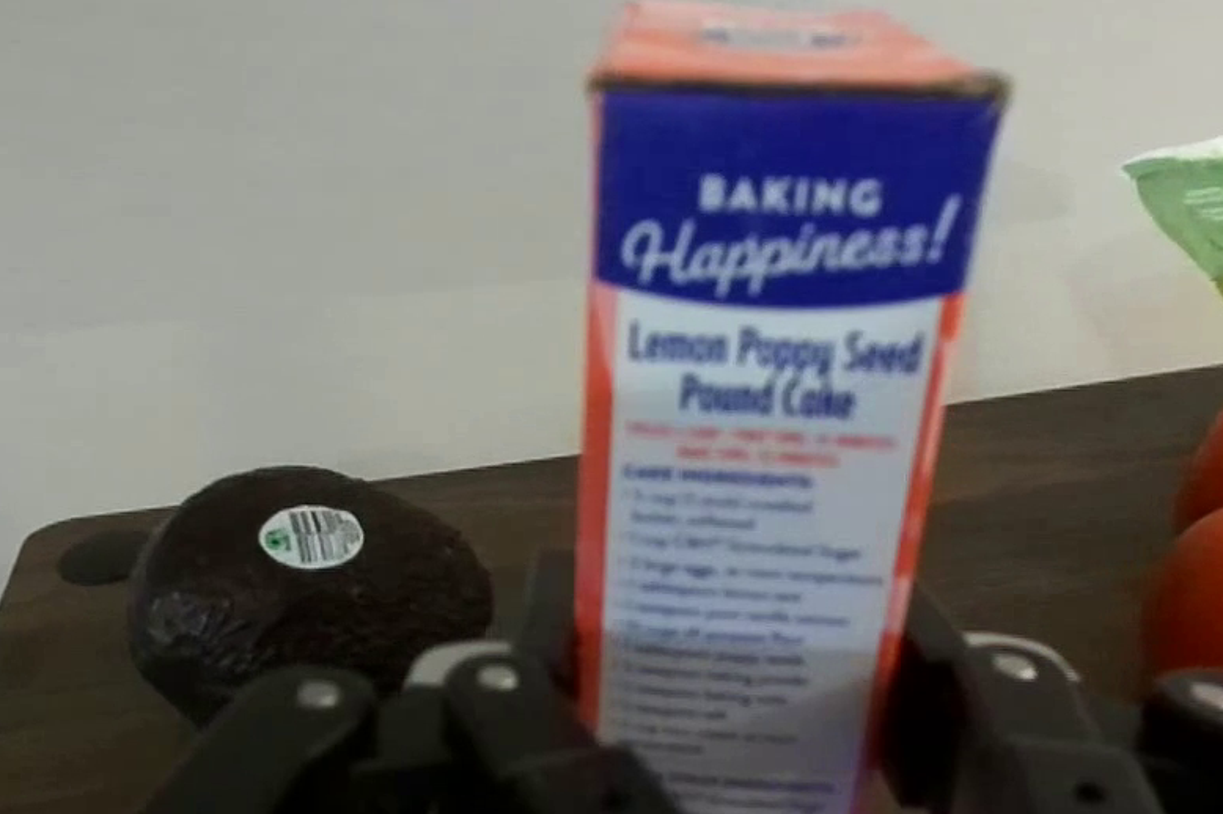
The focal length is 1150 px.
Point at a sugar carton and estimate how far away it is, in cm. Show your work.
Location: (771, 443)
Endpoints: (585, 399), (932, 464)
Size in pixels = sqrt((932 - 585)**2 + (464 - 399)**2) = 353 px
Real size ~ 3.7 cm
Depth = focal length * real size / size in pixels = 1150 * 3.7 / 353 = 12.1 cm
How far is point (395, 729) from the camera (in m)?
0.123
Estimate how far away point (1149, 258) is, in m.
0.575
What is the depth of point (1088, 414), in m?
0.439
